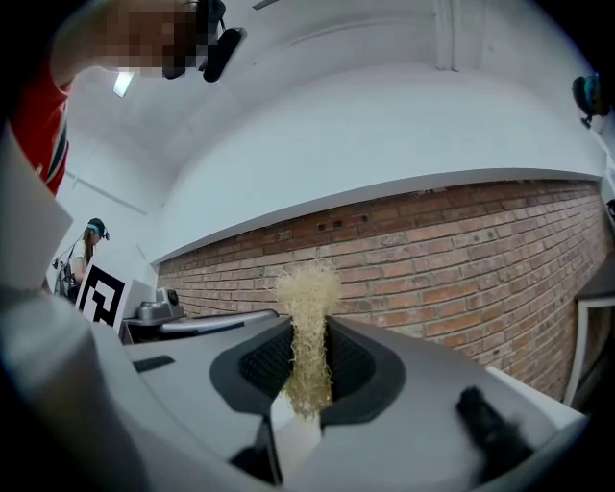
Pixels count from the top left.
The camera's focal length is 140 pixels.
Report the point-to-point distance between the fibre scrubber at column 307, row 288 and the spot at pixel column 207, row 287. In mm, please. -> 1104 millimetres.
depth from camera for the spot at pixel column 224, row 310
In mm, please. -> 759 millimetres.
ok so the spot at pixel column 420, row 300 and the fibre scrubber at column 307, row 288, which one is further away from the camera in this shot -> The spot at pixel column 420, row 300.
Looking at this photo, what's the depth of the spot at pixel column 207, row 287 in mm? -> 885 millimetres.
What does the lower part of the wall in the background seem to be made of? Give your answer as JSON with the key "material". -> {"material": "brick"}
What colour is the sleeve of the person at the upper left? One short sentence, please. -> The sleeve is mostly red.
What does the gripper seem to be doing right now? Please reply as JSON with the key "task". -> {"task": "holding a tuft of frizzy, fibrous material between its jaws"}
